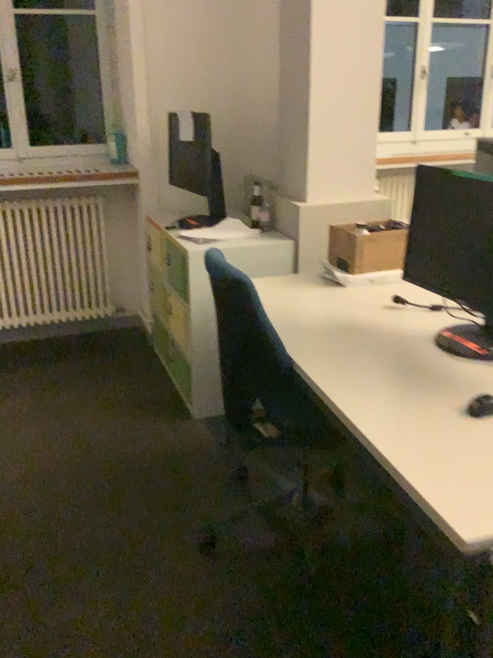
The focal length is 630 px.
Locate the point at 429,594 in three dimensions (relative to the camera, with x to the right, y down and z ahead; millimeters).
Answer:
(496, 718, 1733)

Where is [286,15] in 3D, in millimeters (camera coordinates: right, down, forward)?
(181, -1406, 2826)

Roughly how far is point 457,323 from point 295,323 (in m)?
0.51

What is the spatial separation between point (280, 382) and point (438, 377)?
0.43 meters

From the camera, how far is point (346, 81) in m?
2.69

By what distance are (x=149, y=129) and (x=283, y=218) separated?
106 cm

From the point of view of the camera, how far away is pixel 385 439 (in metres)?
1.38

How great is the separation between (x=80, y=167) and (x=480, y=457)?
2.89 m

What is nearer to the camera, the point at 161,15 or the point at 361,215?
the point at 361,215

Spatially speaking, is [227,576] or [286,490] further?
[286,490]

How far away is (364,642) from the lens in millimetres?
1769

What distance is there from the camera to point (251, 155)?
3.54 m

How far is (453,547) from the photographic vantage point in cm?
109

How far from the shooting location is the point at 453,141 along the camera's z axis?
4240mm

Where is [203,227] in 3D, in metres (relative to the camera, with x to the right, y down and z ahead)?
(-0.21, -0.49, 3.06)

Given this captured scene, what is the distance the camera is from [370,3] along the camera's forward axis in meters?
2.62

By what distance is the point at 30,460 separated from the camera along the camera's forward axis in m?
2.62

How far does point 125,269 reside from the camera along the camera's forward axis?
13.1ft

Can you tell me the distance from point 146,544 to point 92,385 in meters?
1.33

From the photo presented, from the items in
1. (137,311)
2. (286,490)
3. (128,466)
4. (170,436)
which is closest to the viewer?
(286,490)

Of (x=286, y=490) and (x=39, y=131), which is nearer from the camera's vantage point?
(x=286, y=490)

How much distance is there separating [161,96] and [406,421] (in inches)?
100

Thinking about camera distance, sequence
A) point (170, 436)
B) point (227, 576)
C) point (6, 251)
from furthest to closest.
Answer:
point (6, 251) > point (170, 436) > point (227, 576)
